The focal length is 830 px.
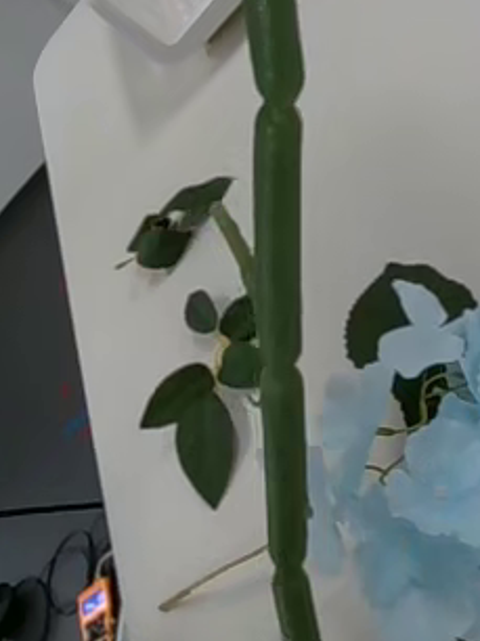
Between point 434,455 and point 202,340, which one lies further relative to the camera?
point 202,340

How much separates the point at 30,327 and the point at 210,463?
2.14 m

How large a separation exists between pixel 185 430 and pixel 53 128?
54.0 cm

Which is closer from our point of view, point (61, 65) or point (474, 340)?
point (474, 340)

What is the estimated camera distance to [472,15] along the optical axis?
0.53m

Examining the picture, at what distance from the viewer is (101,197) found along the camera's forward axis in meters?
0.81

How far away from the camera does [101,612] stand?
1749 millimetres

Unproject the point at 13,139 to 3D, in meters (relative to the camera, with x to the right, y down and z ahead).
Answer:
(-0.729, -0.585, 2.762)

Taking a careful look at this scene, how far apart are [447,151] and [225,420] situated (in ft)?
0.72

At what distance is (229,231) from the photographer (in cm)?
62.2

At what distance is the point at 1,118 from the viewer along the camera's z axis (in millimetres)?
2700

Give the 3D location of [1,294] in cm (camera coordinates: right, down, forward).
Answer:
(-79.5, -8.5, 284.1)

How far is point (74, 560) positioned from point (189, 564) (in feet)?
5.03

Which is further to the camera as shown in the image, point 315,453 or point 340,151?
point 340,151

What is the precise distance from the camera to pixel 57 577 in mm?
1973

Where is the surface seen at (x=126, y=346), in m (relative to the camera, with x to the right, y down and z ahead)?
(-0.090, 0.022, 0.671)

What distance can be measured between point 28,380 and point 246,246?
1.97m

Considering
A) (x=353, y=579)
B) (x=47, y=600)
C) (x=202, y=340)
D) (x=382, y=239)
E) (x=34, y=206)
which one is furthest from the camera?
(x=34, y=206)

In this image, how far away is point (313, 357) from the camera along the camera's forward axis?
512 mm

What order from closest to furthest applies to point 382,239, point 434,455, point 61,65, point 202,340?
point 434,455
point 382,239
point 202,340
point 61,65

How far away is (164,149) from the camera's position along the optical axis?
2.482ft

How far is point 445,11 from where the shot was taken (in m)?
0.55

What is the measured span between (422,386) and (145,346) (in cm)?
33.6
